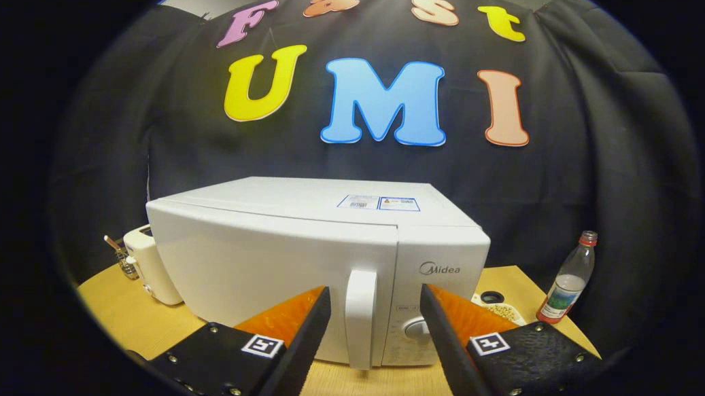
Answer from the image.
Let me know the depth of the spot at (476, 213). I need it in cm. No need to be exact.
Approx. 55cm.
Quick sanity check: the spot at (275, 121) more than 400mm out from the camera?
Yes.
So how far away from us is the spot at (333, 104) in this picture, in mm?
Approx. 587mm.
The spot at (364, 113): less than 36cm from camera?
No.
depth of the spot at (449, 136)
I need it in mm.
Approx. 548mm.
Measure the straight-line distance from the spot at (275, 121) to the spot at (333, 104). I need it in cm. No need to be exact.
Approx. 19cm.
